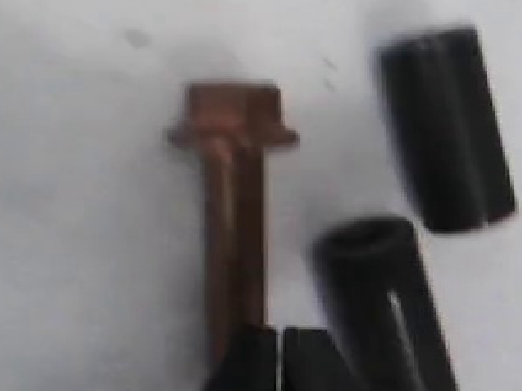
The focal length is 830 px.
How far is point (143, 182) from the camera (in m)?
0.124
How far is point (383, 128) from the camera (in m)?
0.148
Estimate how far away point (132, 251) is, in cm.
12.4
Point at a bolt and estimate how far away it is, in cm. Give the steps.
Position in the image: (233, 123)
Endpoints: (222, 83), (266, 303)
Size in pixels = √((266 − 222)² + (303 − 83)²) = 224 px
Actual size ≈ 3.5 cm
Depth = focal length × actual size ÷ size in pixels = 830 × 3.5 ÷ 224 = 13.0 cm
